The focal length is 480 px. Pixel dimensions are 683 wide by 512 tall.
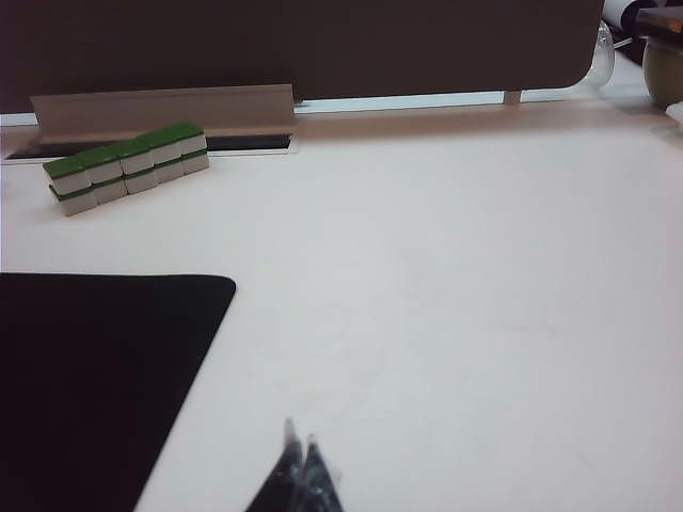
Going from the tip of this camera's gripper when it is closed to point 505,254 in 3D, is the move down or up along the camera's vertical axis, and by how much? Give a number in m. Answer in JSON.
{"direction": "up", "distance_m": 0.037}

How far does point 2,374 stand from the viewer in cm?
31.1

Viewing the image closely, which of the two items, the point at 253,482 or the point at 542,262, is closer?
the point at 253,482

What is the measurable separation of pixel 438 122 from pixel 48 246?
1.629 feet

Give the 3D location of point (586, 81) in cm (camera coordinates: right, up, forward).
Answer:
(36.5, 26.5, 74.5)

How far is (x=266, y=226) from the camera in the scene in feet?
1.514

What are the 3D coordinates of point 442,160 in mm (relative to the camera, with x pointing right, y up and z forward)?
(111, 111, 570)

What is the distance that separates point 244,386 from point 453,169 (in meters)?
0.356

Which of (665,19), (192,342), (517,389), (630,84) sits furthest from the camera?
(630,84)

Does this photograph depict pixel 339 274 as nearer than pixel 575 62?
Yes

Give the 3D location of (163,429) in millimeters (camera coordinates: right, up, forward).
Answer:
(-103, -98, 274)

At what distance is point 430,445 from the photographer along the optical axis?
0.261m

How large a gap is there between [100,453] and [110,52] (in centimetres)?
59.9

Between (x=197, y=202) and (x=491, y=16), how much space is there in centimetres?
45.0

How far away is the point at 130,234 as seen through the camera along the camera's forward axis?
0.462 meters

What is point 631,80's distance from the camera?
0.794 metres

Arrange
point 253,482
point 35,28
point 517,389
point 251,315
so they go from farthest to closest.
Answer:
point 35,28 > point 251,315 > point 517,389 > point 253,482

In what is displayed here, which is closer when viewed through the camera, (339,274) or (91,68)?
(339,274)

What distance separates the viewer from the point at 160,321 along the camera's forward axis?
13.72 inches

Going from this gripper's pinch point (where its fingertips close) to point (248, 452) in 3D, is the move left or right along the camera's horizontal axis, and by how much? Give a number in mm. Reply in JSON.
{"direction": "left", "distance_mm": 45}

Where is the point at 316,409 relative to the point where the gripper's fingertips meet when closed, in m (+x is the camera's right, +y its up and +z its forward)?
(-0.009, -0.053, 0.188)

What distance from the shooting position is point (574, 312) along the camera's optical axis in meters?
0.342

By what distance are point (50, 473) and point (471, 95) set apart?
682 millimetres

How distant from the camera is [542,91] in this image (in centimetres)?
74.6

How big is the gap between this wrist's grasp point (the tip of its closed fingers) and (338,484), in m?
0.169

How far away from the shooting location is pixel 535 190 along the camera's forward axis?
1.623 feet

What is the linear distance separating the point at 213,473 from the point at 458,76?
2.007 feet
